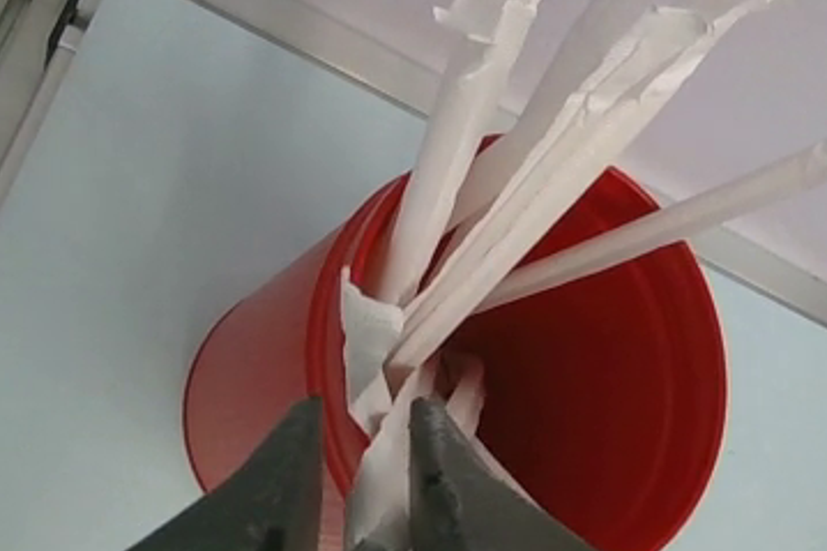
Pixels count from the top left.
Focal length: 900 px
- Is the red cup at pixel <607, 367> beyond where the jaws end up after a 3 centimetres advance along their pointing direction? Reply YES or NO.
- YES
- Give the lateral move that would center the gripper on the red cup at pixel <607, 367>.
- right 7.0 centimetres
